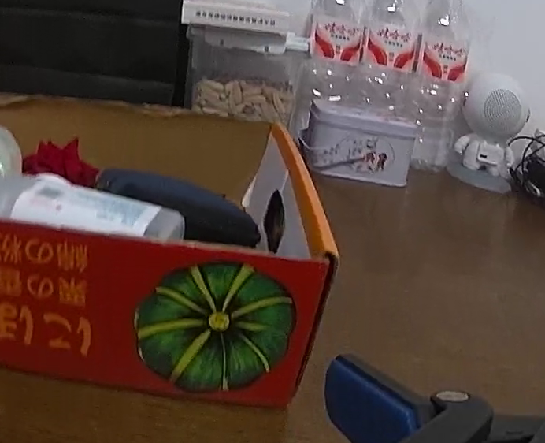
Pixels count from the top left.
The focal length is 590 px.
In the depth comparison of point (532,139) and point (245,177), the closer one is point (245,177).
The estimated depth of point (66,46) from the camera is 548 mm.
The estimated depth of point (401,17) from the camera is 631 mm.
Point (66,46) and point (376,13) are 344 mm apart.
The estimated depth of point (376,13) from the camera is 632 mm.
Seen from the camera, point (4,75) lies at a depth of 555 mm.
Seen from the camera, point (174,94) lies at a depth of 568 mm.
